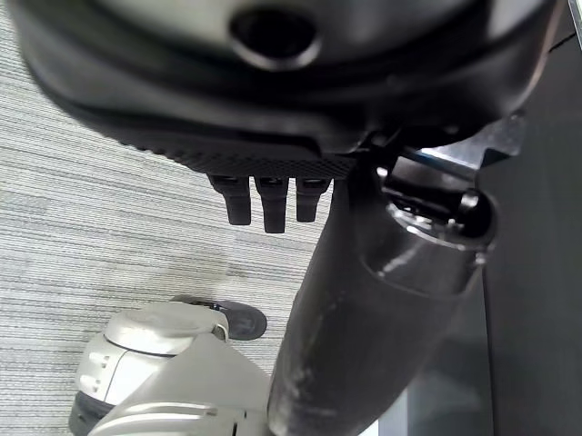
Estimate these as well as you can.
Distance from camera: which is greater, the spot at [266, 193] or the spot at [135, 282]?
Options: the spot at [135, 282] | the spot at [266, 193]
the spot at [135, 282]
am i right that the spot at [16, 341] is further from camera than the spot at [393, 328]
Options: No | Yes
Yes
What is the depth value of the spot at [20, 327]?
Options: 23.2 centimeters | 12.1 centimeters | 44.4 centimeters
44.4 centimeters
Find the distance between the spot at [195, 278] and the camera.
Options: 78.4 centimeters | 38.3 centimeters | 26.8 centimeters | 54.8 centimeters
54.8 centimeters
